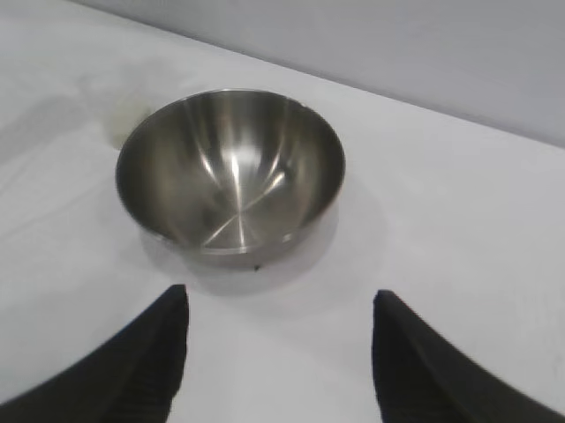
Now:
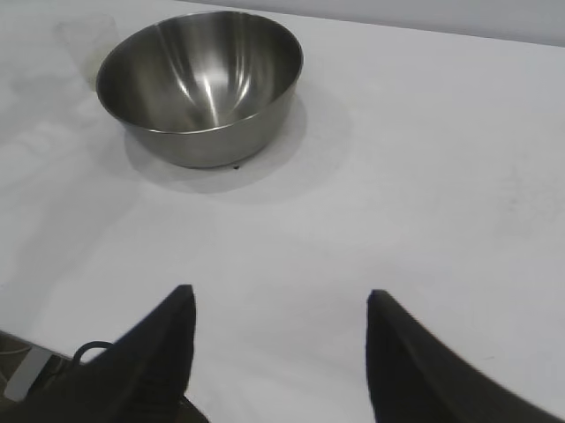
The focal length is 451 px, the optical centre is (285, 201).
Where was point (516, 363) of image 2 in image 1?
out of view
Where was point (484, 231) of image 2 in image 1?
[485, 292]
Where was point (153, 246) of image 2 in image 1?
hidden
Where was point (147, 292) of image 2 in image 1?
hidden
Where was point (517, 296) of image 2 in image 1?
[524, 359]
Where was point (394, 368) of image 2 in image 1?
on the gripper
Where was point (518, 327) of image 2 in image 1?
out of view
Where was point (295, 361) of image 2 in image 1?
out of view
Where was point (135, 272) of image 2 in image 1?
hidden
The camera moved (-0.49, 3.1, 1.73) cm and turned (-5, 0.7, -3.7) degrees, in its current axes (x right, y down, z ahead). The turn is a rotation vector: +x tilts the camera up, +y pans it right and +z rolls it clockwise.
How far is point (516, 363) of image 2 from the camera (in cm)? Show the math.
In image 1: out of view, so can't triangulate
Depth ~ 33.3 cm
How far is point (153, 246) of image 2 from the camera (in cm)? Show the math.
In image 1: hidden, so can't triangulate
Depth ~ 41.4 cm
